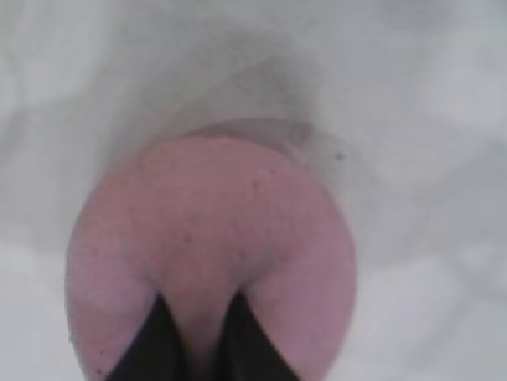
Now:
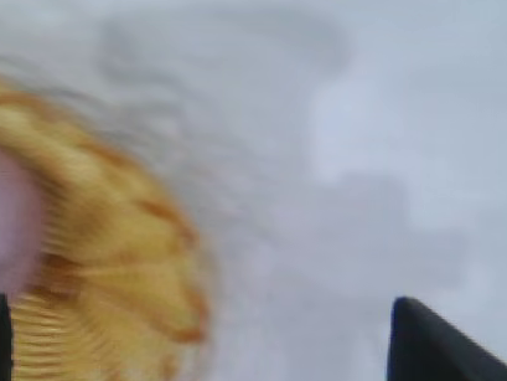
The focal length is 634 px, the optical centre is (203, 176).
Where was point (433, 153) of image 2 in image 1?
out of view
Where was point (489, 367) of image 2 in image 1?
on the gripper
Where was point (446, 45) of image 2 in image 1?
out of view
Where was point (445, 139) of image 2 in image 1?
out of view
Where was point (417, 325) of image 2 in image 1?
on the gripper
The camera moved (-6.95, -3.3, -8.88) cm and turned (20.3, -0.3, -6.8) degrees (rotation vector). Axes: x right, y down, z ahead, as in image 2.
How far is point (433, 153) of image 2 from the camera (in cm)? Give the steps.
Same point in image 1: out of view, so can't triangulate
Depth by eye ~ 24.0 cm
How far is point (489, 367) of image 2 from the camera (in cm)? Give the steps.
Same point in image 1: it moves with the camera, so can't triangulate
Depth by eye ~ 9.3 cm
